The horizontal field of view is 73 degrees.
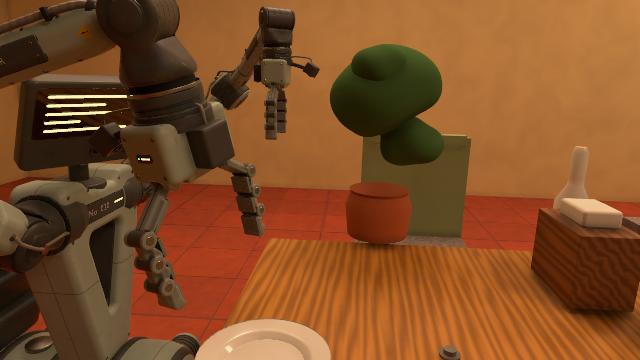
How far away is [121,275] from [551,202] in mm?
4839

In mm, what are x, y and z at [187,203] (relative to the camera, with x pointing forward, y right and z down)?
(4385, -1342, 238)

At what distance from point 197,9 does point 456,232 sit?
12.987ft

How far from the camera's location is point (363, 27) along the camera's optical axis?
468.7cm

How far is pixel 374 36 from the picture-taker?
4.699m

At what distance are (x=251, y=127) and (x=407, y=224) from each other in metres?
3.959

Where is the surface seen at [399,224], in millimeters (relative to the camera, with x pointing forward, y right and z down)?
(1235, 227, 127)

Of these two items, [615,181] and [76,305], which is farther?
[615,181]

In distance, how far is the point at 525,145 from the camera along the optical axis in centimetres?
484.0

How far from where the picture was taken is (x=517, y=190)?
195.13 inches

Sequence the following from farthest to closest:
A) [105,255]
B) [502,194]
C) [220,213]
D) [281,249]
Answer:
1. [502,194]
2. [220,213]
3. [281,249]
4. [105,255]

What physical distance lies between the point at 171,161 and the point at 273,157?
15.574 feet

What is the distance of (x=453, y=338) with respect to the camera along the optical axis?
2.633 ft

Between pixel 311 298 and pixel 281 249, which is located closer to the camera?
pixel 311 298

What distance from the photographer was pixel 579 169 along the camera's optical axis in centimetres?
114.4

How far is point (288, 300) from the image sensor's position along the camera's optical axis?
3.037 feet

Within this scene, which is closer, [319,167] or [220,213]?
[220,213]

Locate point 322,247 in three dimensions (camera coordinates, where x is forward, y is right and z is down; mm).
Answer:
(1226, 7, 191)

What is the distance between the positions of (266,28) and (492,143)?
14.670 ft

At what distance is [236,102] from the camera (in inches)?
45.87

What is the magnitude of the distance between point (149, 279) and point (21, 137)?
531 mm

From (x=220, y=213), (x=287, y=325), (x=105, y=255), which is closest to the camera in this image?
(x=287, y=325)

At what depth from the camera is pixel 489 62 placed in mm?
4675
